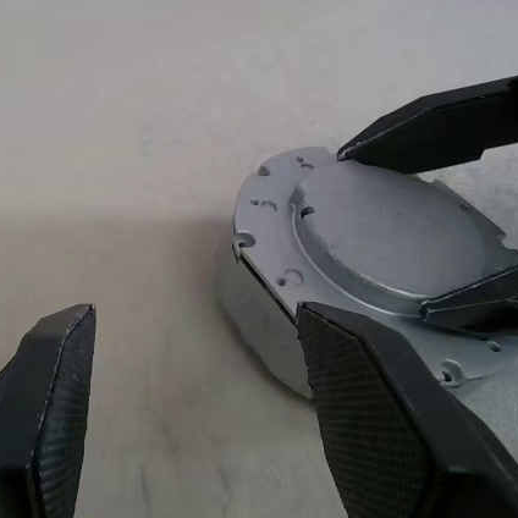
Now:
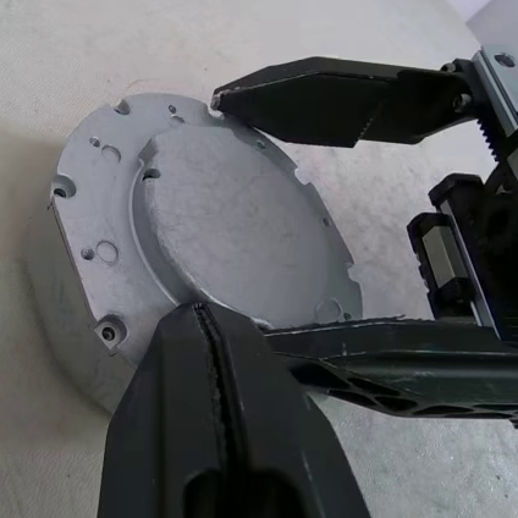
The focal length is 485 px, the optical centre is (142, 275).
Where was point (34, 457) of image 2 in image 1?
[279, 446]
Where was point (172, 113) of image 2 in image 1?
[301, 162]
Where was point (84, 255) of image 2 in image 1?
[279, 283]
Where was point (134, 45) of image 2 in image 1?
[248, 126]
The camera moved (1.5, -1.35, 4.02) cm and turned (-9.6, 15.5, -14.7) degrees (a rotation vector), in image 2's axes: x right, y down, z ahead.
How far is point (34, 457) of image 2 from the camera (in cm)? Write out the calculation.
Same point in image 1: (279, 446)
Lens distortion: small
Corrected for the turn = (279, 446) rotated by (9.6, -15.5, 14.7) degrees = (108, 367)
Shift in y = 367 - 457 = -90 px
Pixels from centre = 367 - 275 = 92 px
Depth = (focal length · move down - pixels from centre · move ahead) / shift = (485 · (-1.35) - 92 · 4.02) / (-90) = (-654.75 - 369.84) / (-90) = -1024.59 / (-90) = 11.4 cm
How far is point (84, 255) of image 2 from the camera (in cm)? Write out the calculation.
Same point in image 1: (279, 283)
Lens distortion: small
Corrected for the turn = (279, 283) rotated by (9.6, -15.5, 14.7) degrees = (150, 220)
Shift in x = 150 - 84 = 66 px
Pixels from centre = 150 - 142 = 8 px
Depth = (focal length · move right - pixels from centre · move ahead) / shift = (485 · 1.5 - 8 · 4.02) / 66 = (727.5 - 32.16) / 66 = 695.34 / 66 = 10.5 cm
